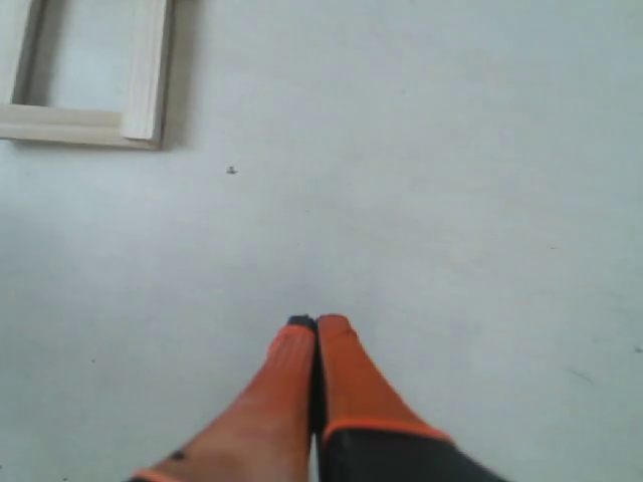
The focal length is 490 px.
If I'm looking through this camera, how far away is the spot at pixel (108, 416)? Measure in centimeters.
The camera is 27.3 cm from the spot at pixel (108, 416).
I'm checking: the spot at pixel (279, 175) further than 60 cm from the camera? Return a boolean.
false
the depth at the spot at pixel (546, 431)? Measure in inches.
About 9.6 in from the camera.
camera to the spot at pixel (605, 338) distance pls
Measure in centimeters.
Estimated at 24.3 cm.
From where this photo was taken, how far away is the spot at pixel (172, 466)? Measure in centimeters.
6.0 cm from the camera.
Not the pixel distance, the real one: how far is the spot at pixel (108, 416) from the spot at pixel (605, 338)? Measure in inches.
Estimated: 10.3 in.
